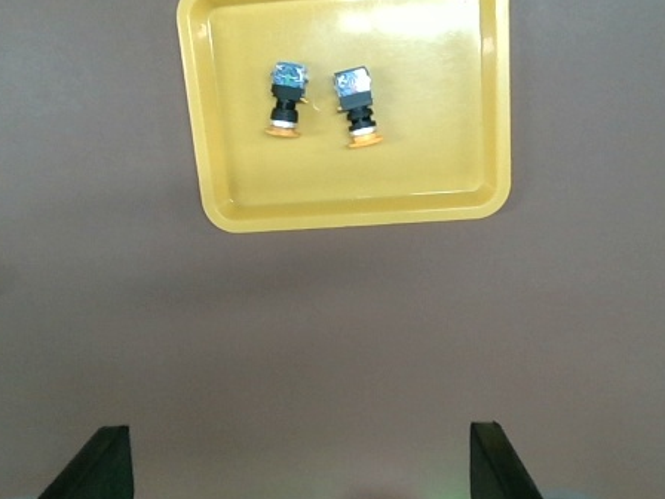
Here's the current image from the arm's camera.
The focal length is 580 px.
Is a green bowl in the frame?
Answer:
no
How far off is the surface at 227,196 from whoever took this picture? Give it in mm. Digits only.
Answer:
649
Not the pixel distance, the real one: how far is the yellow tray at pixel 440,45 from the surface at 104,109? Give it in mm. Digits only.
Answer:
377
